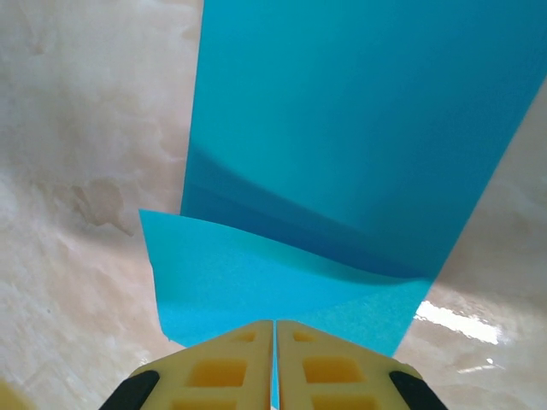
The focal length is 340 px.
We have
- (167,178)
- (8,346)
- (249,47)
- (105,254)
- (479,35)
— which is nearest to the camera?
(479,35)

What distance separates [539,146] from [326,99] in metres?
0.06

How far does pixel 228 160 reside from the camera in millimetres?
123

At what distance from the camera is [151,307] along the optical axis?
0.572ft

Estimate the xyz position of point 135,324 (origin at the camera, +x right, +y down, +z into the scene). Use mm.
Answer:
(-77, 65, 187)

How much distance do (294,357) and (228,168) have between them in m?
0.07

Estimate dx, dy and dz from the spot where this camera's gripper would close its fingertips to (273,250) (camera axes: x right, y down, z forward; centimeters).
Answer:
(-0.1, -2.0, 3.2)

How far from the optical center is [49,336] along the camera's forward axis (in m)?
0.25

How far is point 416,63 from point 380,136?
2.0 cm

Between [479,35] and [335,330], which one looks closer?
[479,35]

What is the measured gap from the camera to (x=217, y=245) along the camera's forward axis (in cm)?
13.8

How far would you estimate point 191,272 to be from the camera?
0.15 meters

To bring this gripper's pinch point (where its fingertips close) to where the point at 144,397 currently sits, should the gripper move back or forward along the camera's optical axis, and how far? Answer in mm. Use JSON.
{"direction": "back", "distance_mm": 38}

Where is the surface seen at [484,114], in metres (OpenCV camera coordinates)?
(0.052, -0.023, 0.082)

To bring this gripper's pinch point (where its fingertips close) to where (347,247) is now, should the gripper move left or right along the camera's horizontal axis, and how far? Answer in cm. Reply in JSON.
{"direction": "right", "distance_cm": 2.4}

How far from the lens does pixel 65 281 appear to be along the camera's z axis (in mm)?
212

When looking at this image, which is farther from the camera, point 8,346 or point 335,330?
point 8,346

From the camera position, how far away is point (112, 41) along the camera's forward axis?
0.13m

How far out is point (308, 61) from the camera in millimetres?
99

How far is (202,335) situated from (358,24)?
0.14m

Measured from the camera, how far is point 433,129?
88 mm

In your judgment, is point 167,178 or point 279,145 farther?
point 167,178

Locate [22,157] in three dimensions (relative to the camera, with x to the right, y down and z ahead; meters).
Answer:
(-0.145, -0.029, 0.192)

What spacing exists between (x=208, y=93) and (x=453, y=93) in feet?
0.25

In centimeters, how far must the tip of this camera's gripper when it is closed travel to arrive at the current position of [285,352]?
2.3

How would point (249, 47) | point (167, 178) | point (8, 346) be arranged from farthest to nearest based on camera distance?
1. point (8, 346)
2. point (167, 178)
3. point (249, 47)

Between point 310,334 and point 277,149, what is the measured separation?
0.06 m
